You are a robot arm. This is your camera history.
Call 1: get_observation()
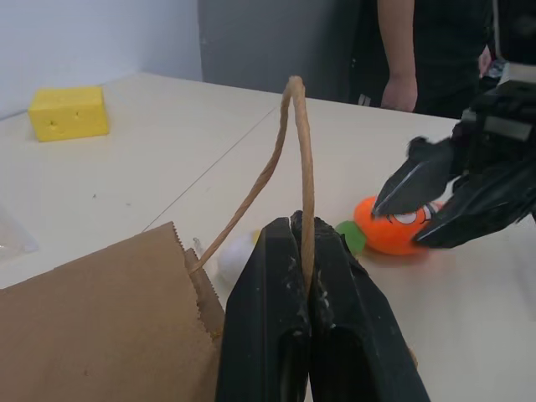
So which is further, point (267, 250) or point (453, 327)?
point (453, 327)
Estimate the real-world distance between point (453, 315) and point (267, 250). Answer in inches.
9.5
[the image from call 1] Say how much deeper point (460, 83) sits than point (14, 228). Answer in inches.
22.0
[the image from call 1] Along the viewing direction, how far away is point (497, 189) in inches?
5.0
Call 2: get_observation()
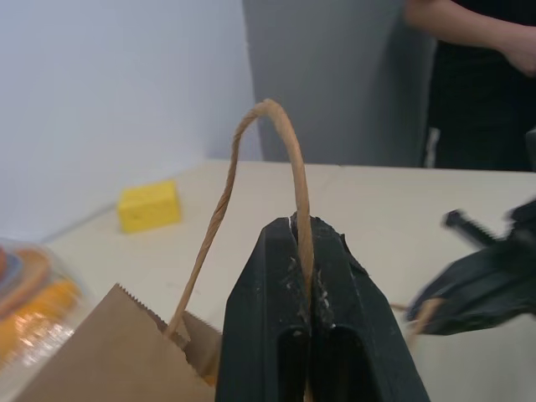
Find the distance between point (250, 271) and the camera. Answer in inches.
2.7
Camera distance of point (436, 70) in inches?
33.8
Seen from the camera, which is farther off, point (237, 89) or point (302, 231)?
point (237, 89)
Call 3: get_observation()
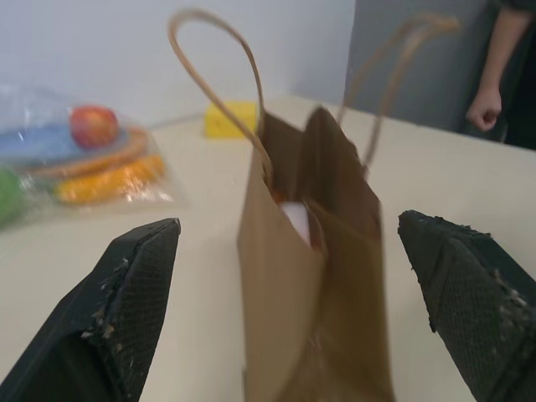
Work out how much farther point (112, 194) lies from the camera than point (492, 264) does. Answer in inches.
14.1
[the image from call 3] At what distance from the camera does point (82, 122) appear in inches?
18.3
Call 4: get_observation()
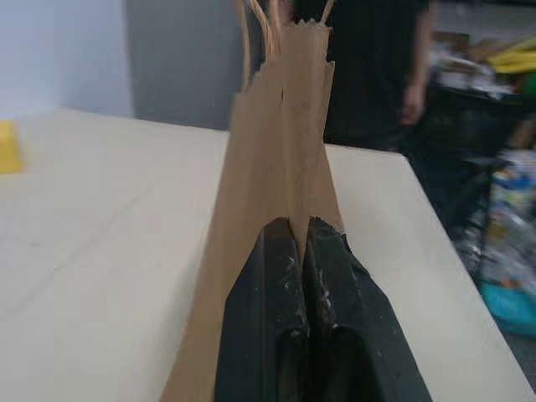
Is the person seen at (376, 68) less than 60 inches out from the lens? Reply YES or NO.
YES
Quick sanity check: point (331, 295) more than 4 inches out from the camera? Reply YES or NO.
NO
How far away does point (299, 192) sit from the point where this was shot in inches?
3.2
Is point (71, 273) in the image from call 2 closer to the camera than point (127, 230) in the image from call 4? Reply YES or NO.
NO
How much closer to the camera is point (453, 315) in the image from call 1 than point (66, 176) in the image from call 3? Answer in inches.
6.5
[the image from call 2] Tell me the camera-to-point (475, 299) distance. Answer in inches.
6.2
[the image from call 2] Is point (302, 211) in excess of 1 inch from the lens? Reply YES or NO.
YES
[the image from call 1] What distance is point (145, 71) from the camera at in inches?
31.2
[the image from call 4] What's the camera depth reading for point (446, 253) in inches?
14.2
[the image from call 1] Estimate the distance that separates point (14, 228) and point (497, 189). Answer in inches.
15.0
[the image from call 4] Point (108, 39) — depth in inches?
31.4
